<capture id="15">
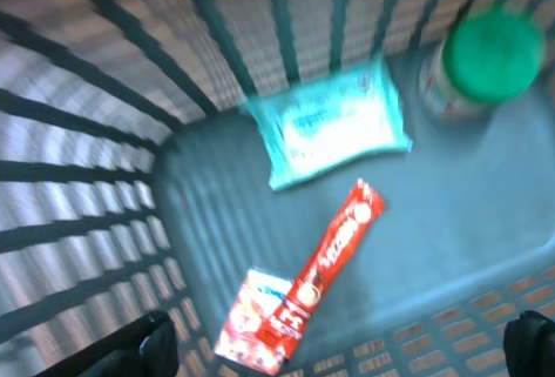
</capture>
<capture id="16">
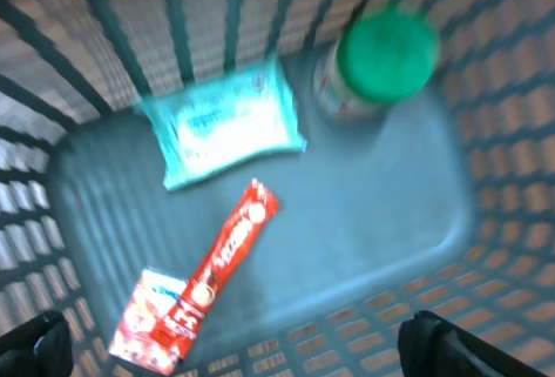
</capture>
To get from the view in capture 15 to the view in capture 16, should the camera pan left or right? Right
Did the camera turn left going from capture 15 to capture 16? No
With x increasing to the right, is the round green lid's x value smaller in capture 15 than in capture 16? No
